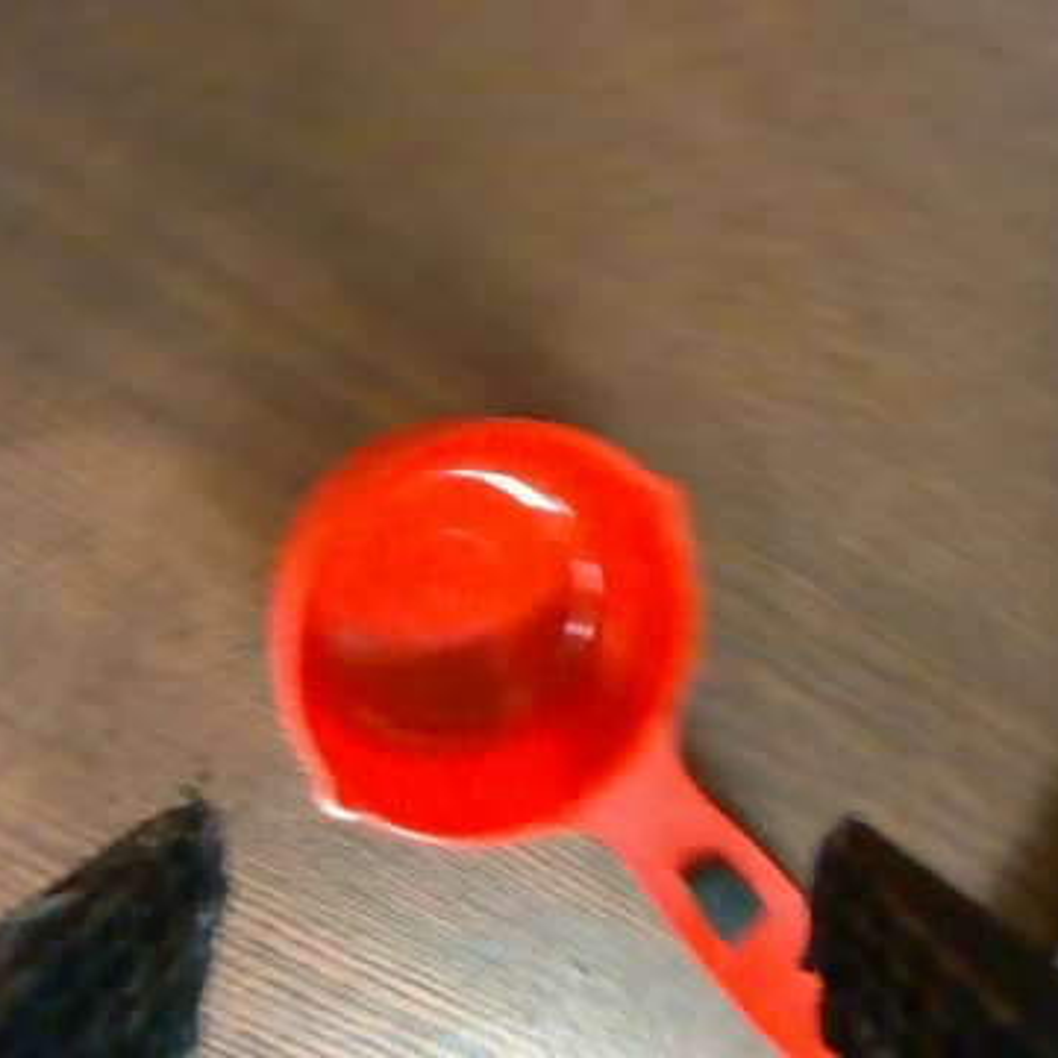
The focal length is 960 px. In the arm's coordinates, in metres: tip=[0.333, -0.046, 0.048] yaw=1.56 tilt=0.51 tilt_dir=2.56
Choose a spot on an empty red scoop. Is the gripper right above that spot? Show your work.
Empty red scoop: at (489, 630)
Going straight down, the gripper lands at: (429, 745)
Gap right in the picture ≈ 0.011 m
Gap up in the picture ≈ 0.016 m
Picture right, in the arm's axes = (cos(yaw), sin(yaw)) = (cos(1.56), sin(1.56)) = (0.011, 1.000)
Picture up, in the arm's axes = (-sin(yaw), cos(yaw)) = (-1.000, 0.011)
Move = gap right × picture right + gap up × picture up = 0.011 × (0.011, 1.000) + 0.016 × (-1.000, 0.011) = (-0.016, 0.011) m
New position = tip + move = (0.333, -0.046) + (-0.016, 0.011) = (0.317, -0.035) m
Distance to move = √((-0.016)² + 0.011²) = 0.019 m
Lined up (within 0.02 m)? 0.019 < 0.02, so yes
